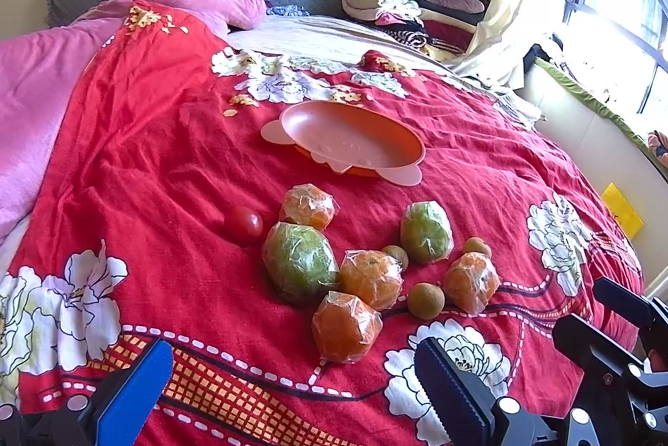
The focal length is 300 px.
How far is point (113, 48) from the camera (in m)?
0.270
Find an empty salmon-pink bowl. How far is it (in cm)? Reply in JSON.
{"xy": [350, 144], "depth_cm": 30.9}
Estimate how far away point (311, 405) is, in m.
0.145
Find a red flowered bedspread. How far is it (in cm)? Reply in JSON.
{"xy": [175, 222], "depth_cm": 20.6}
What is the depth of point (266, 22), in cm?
108.4
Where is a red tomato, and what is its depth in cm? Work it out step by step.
Location: (245, 223)
Opposite edges: (232, 236), (256, 212)
Apparent span = sqrt((256 - 232)^2 + (236 - 212)^2) = 34 px
Physical span ≈ 2.4 cm
Distance from the camera = focal length * physical span / apparent span = 300 * 2.4 / 34 = 21.2 cm
